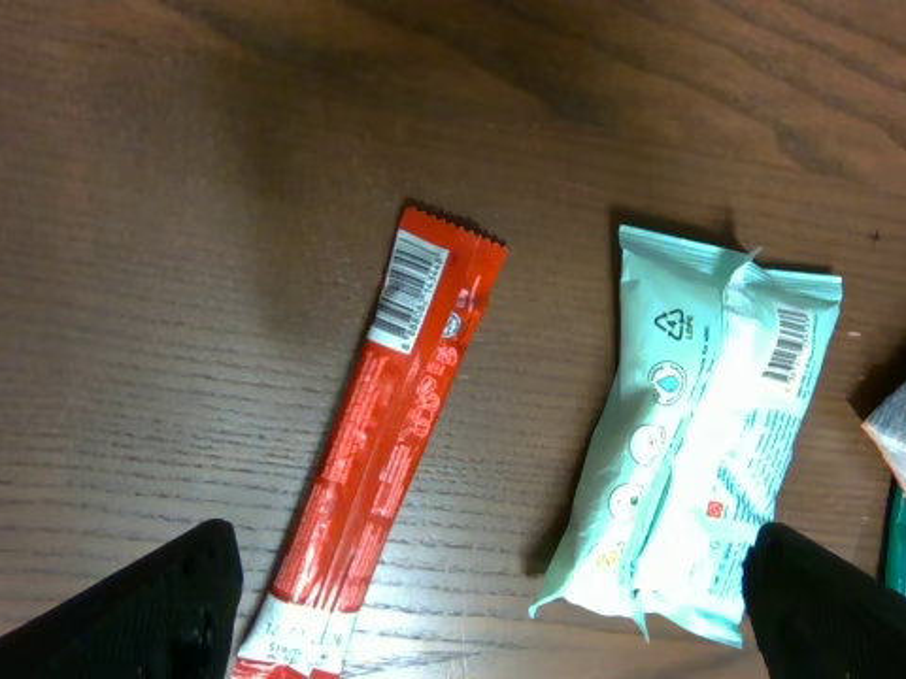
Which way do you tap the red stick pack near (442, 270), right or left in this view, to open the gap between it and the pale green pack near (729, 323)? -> left
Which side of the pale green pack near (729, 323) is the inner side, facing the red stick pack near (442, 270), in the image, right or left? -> left
